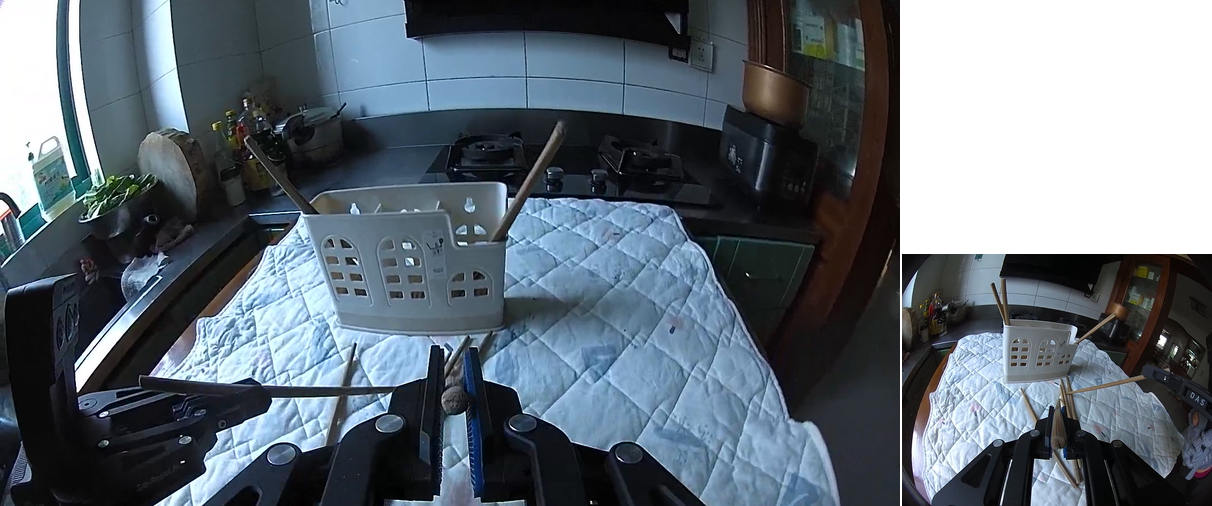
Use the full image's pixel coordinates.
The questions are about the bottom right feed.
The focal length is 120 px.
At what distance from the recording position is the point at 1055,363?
12.14 inches

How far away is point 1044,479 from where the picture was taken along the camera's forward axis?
0.138 m

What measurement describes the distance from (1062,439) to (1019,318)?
0.865 meters

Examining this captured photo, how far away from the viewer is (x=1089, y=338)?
0.871 m

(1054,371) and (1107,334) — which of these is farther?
(1107,334)

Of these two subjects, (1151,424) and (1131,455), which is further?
(1151,424)

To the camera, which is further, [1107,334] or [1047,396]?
[1107,334]

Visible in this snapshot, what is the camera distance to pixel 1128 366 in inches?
42.39

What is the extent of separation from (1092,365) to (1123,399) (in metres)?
0.190

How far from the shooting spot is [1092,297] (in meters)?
1.049

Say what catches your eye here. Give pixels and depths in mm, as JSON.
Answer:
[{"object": "white utensil holder", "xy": [1038, 354], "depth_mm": 265}, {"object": "chopstick", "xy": [1059, 426], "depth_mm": 84}, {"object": "wooden cabinet", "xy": [1142, 302], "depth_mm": 813}, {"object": "quilted cloth", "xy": [979, 401], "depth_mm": 217}]

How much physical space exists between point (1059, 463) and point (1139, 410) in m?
0.315

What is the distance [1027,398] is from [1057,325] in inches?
8.10

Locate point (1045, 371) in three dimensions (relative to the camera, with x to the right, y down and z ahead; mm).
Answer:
(-33, -20, 308)

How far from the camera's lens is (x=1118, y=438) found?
0.227 m

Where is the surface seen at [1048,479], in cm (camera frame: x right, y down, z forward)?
(-1.6, 15.9, 13.9)

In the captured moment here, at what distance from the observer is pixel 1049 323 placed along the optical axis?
0.941 feet

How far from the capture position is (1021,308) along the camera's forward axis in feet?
2.928
